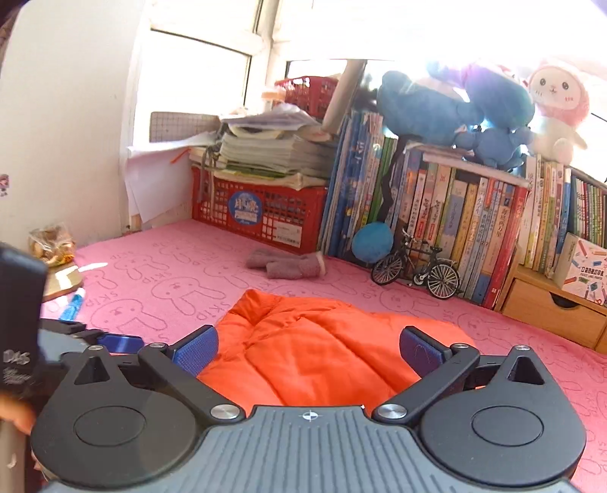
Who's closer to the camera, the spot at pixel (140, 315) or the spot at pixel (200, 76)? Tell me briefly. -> That would be the spot at pixel (140, 315).
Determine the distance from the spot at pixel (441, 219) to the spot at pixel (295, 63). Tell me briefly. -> Just about 65.2 centimeters.
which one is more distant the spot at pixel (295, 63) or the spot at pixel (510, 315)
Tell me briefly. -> That would be the spot at pixel (295, 63).
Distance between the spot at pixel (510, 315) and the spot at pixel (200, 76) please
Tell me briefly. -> Looks like 89.1 centimeters.
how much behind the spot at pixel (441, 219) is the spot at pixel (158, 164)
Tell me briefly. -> About 9.7 centimeters.
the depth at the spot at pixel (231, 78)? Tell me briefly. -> I'd estimate 68.4 centimeters.
